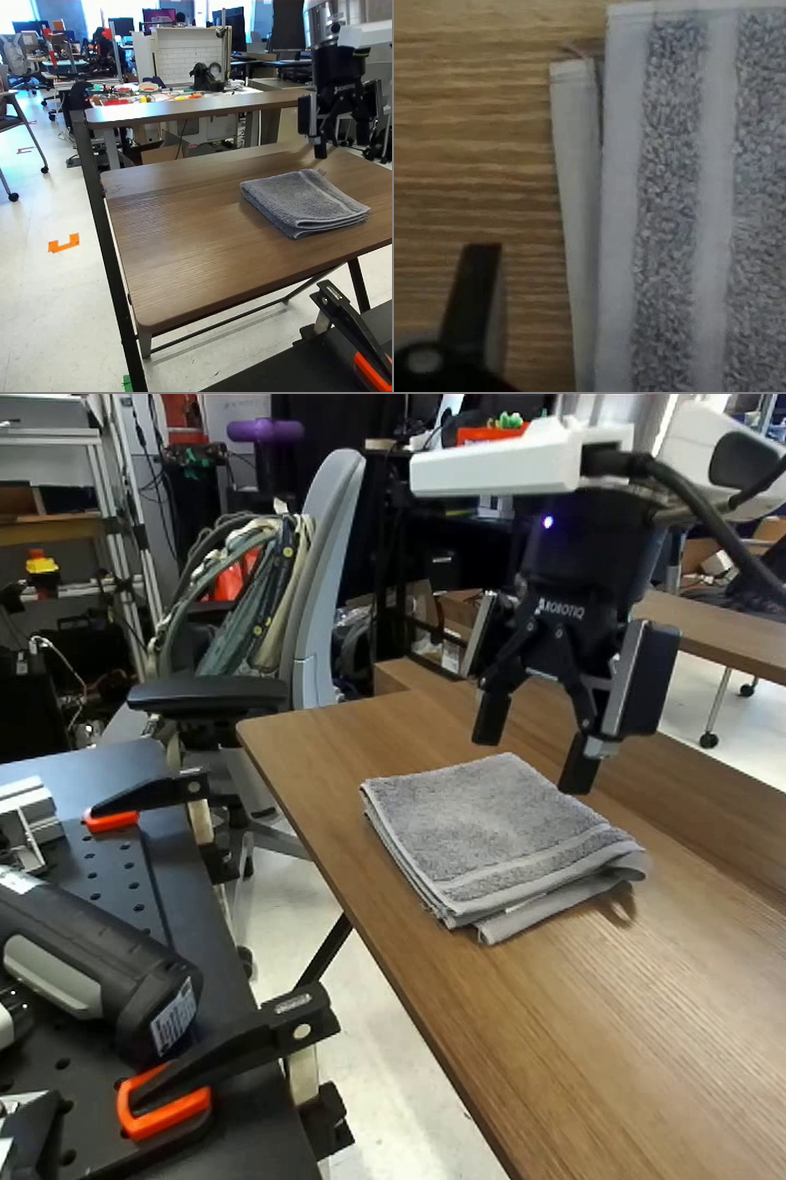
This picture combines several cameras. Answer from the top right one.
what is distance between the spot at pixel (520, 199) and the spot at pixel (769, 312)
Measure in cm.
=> 8.8 centimeters
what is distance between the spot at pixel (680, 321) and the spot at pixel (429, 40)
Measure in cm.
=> 12.3 centimeters
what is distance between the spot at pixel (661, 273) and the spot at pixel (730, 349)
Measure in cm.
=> 3.1 centimeters
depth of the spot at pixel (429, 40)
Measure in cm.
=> 28.1 centimeters
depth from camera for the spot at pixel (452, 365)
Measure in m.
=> 0.114 meters
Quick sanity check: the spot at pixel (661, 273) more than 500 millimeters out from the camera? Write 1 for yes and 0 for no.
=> 0
